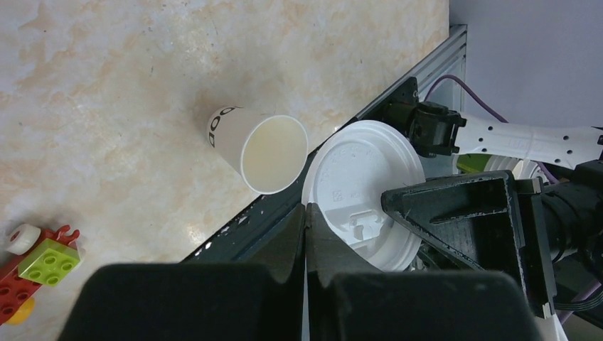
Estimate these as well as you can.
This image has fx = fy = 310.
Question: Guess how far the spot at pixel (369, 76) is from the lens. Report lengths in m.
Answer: 0.549m.

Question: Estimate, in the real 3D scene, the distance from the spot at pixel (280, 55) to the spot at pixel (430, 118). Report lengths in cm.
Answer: Looks like 26.5cm.

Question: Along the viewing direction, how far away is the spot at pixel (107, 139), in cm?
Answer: The camera is 31.5cm from the spot at pixel (107, 139).

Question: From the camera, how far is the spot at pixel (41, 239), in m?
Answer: It's 0.290m away.

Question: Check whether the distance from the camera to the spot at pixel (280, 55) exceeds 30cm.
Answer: Yep

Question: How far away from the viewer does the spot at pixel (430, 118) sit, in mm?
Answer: Roughly 503mm from the viewpoint.

